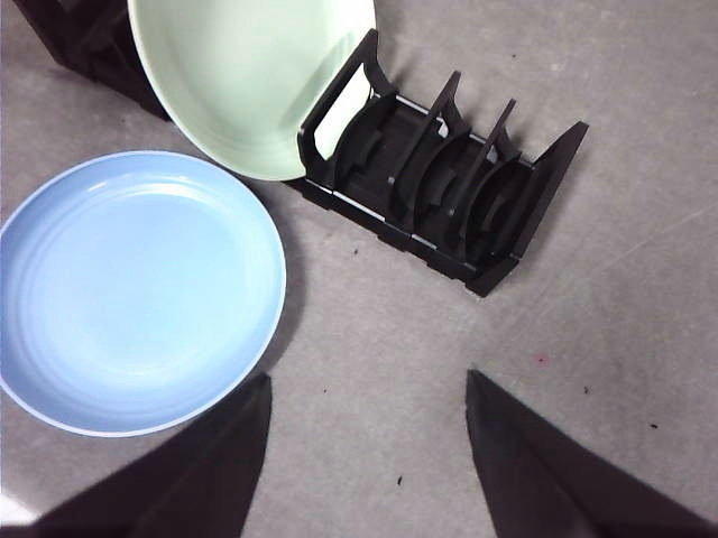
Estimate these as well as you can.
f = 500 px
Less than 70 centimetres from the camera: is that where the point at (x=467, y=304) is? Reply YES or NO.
YES
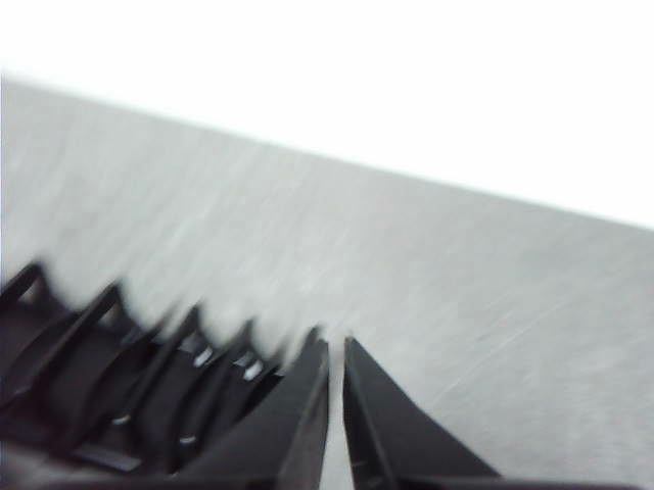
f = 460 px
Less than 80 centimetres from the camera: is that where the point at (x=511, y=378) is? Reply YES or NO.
YES
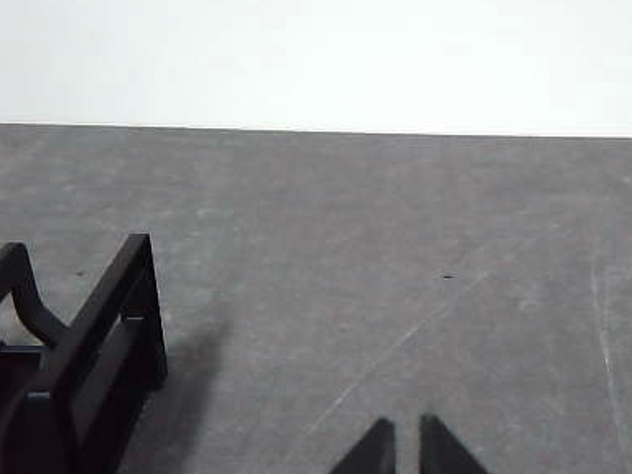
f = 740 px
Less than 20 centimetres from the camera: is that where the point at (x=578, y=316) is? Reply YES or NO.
NO
